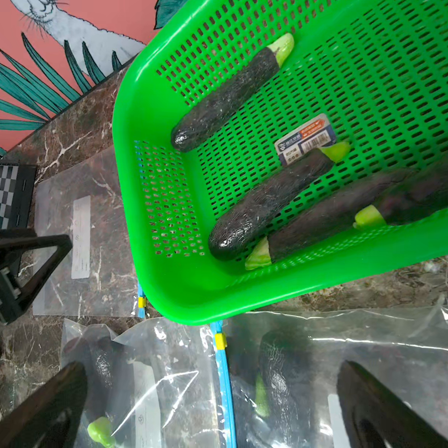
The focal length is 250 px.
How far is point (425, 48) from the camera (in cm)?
21.5
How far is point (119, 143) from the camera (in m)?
0.274
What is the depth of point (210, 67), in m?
0.279
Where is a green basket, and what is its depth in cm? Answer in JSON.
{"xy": [413, 72], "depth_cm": 21.7}
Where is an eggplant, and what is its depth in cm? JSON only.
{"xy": [217, 108], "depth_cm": 28.9}
